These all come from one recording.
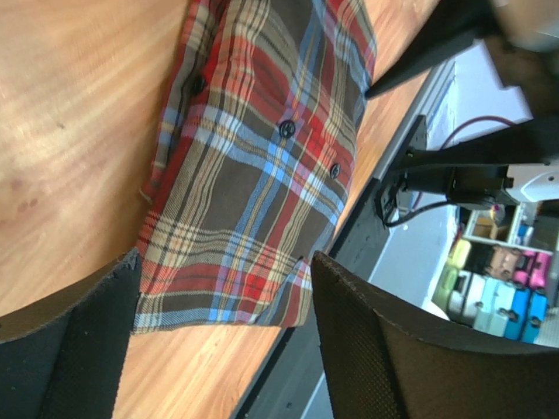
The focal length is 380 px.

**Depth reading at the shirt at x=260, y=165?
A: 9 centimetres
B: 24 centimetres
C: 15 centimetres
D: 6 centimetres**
B

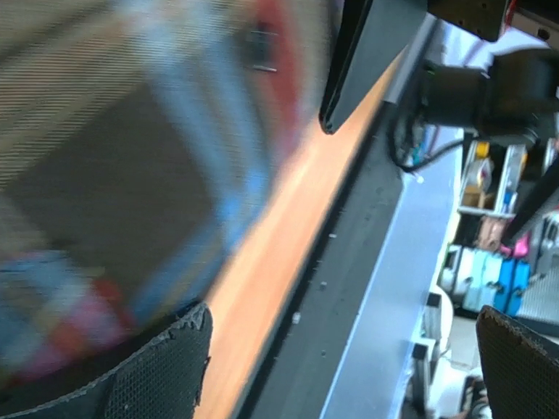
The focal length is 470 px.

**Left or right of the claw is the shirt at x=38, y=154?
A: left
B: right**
A

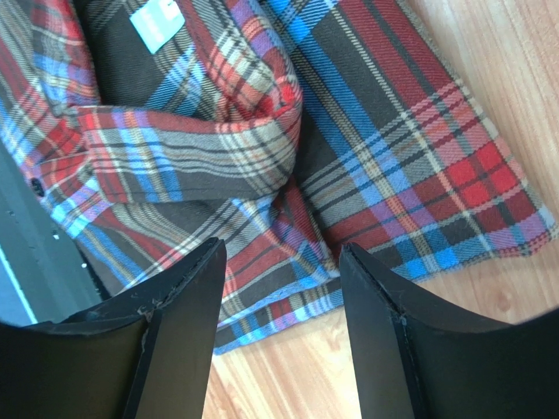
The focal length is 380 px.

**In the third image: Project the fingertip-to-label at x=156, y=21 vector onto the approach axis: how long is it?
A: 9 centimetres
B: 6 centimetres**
A

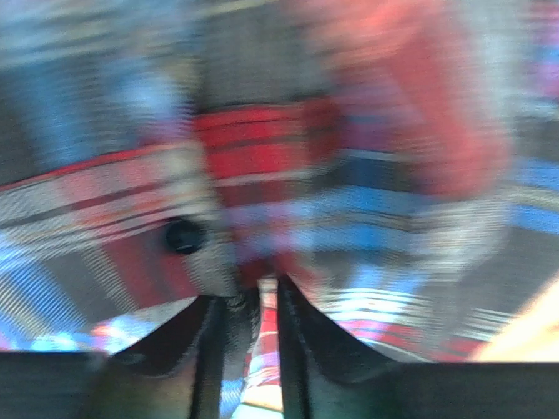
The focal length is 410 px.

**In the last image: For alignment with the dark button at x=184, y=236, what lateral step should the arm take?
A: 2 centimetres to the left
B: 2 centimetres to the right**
A

